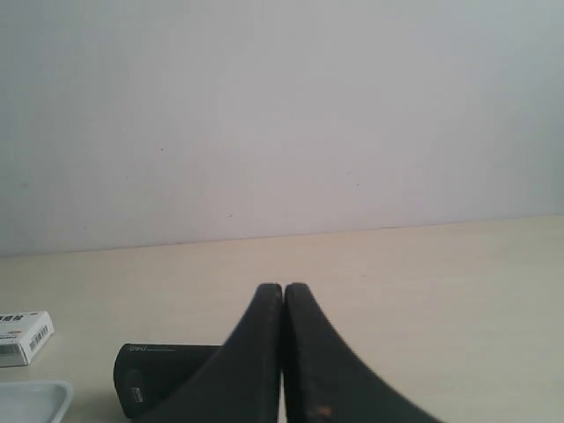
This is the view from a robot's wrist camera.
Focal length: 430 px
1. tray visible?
yep
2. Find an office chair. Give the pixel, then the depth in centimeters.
not in this picture
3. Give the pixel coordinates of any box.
(x=24, y=336)
